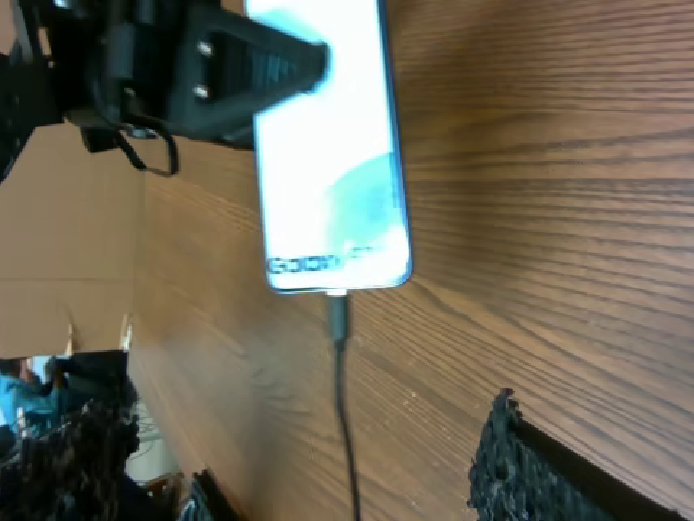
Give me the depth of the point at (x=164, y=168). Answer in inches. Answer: 29.6 inches
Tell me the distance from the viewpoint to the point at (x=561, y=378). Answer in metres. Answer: 0.271 metres
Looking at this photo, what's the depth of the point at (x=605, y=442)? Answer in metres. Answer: 0.254 metres
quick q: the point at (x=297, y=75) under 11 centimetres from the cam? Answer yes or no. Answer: no
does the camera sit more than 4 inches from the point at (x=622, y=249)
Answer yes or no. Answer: yes
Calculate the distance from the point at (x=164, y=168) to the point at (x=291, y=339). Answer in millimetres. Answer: 440 millimetres
